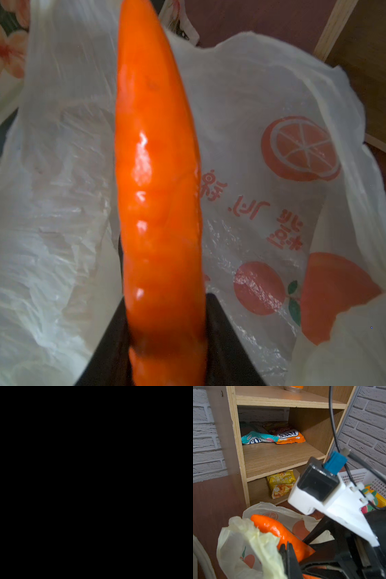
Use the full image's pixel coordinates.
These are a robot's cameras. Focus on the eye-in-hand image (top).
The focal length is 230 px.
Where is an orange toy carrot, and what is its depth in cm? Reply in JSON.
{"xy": [159, 189], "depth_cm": 5.8}
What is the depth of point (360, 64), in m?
0.238
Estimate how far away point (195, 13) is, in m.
0.330
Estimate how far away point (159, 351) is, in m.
0.068
